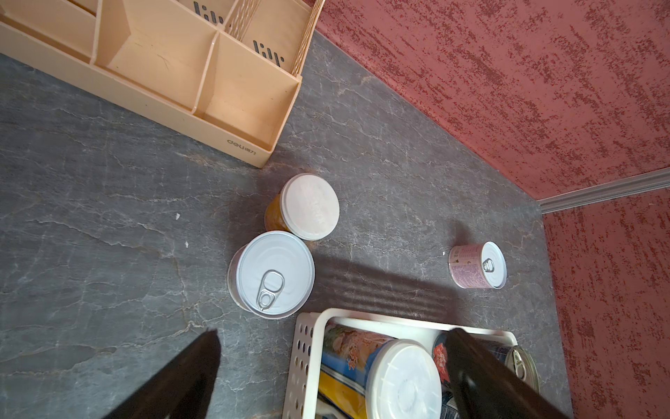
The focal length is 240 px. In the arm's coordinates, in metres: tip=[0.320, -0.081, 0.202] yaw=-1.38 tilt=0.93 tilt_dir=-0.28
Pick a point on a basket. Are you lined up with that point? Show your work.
Basket: pixel (312, 344)
Spot straight below the gripper: (254, 316)
Offset right in the image ≈ 0.046 m
Offset up in the image ≈ -0.022 m
Image right, in the arm's axes = (cos(yaw), sin(yaw)) = (cos(-1.38), sin(-1.38)) = (0.190, -0.982)
Image up, in the arm's axes = (-sin(yaw), cos(yaw)) = (0.982, 0.190)
Move = offset right × image right + offset up × image up = 0.046 × (0.190, -0.982) + (-0.022) × (0.982, 0.190) = (-0.013, -0.049) m
Target = tip + move = (0.320, -0.081) + (-0.013, -0.049) = (0.307, -0.130) m
Distance to move = √((-0.013)² + (-0.049)²) = 0.051 m
Lined up (within 0.02 m)? 0.051 ≥ 0.02, so no
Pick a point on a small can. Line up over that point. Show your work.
Small can: pixel (478, 266)
Spot straight below the gripper: (254, 316)
Offset right in the image ≈ 0.365 m
Offset up in the image ≈ 0.054 m
Image right, in the arm's axes = (cos(yaw), sin(yaw)) = (cos(-1.38), sin(-1.38)) = (0.190, -0.982)
Image up, in the arm's axes = (-sin(yaw), cos(yaw)) = (0.982, 0.190)
Move = offset right × image right + offset up × image up = 0.365 × (0.190, -0.982) + 0.054 × (0.982, 0.190) = (0.122, -0.348) m
Target = tip + move = (0.320, -0.081) + (0.122, -0.348) = (0.442, -0.429) m
Distance to move = √(0.122² + (-0.348)²) = 0.369 m
Already lined up (within 0.02 m)? 0.369 ≥ 0.02, so no
